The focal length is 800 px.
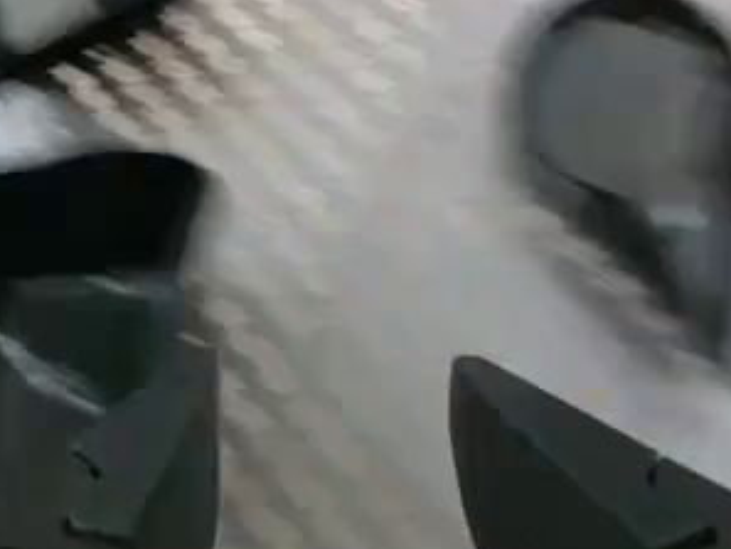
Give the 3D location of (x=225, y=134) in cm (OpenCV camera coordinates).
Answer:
(-3.9, -3.8, 21.4)

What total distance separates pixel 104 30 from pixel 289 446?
133mm

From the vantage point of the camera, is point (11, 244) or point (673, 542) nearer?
point (673, 542)

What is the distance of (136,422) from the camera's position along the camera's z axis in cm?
7.9

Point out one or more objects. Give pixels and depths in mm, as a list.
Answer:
- teardrop plate (636, 144): 174 mm
- black square plate (30, 267): 198 mm

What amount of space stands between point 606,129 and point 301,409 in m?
0.09

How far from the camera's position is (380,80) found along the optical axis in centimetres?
21.1

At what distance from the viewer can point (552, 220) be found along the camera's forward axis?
19.1 cm

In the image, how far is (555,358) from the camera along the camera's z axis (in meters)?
0.18

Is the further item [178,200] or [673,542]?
[178,200]

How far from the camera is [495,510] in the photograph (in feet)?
0.30

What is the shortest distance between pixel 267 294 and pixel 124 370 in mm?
39

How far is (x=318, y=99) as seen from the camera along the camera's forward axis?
0.21 metres

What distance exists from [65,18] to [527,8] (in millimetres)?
132

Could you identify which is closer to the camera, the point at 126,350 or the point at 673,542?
the point at 673,542

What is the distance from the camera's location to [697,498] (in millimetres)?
72

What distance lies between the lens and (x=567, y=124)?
17.9 cm

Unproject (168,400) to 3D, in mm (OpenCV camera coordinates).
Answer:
(-22, 14, 85)
